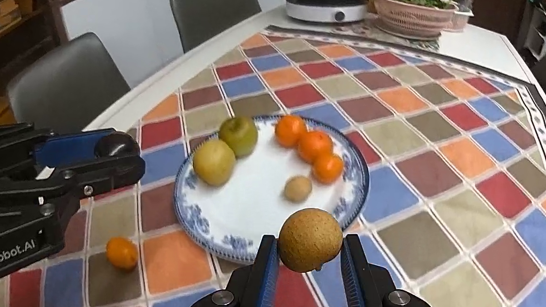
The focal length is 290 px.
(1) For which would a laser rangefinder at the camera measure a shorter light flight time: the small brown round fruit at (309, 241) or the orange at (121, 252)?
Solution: the small brown round fruit
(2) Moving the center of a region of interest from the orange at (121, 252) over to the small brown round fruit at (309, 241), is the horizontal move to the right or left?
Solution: right
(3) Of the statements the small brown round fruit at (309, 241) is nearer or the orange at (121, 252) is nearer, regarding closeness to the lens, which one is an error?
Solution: the orange is nearer
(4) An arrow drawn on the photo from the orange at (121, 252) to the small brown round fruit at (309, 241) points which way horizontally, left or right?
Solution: right
